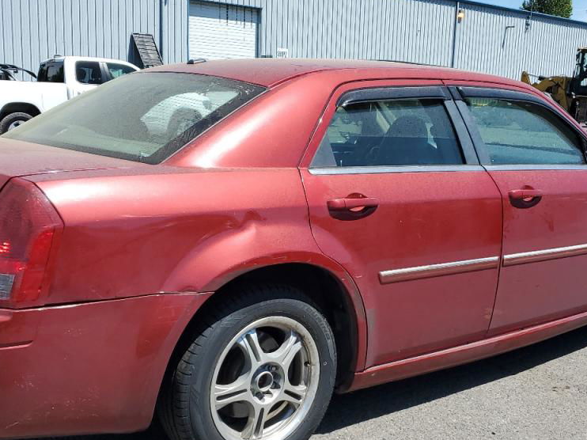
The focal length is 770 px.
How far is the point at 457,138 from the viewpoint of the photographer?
3517 mm

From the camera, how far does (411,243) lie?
313cm

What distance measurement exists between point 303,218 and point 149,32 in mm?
24232

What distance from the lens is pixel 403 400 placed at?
363cm

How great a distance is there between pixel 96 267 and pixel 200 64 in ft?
5.28

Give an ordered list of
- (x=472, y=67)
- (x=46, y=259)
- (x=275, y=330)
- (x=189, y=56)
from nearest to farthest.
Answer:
(x=46, y=259) < (x=275, y=330) < (x=189, y=56) < (x=472, y=67)

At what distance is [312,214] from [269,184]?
7.8 inches

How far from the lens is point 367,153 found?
318 centimetres

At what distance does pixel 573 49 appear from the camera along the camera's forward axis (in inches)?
1580

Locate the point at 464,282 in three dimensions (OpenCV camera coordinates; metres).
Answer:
(0.76, 0.28, 3.35)

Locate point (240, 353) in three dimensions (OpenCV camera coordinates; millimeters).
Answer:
(-191, 485, 2764)

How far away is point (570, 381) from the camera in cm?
392

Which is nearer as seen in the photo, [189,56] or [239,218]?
[239,218]

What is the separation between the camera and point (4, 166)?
2.53m

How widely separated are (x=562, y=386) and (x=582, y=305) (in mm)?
491

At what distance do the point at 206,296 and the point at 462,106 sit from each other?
170 cm

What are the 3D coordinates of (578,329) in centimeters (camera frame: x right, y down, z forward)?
(186, 71, 491)

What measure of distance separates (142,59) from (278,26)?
5.96 metres

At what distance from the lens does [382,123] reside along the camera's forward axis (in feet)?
10.8

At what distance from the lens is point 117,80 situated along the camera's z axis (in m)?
3.87

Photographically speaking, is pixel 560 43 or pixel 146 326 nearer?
pixel 146 326

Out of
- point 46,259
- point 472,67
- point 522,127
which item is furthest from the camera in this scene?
point 472,67
